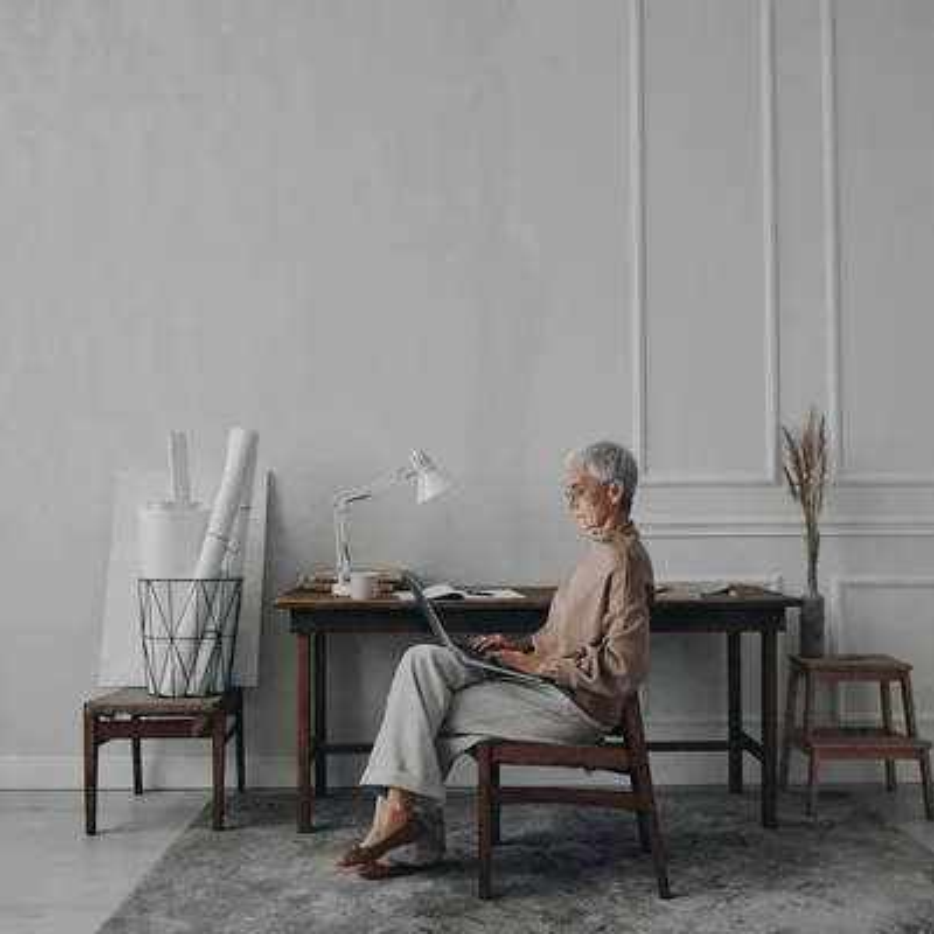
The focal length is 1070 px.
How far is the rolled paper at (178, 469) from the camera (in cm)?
409.0
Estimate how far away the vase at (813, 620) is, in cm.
419.1
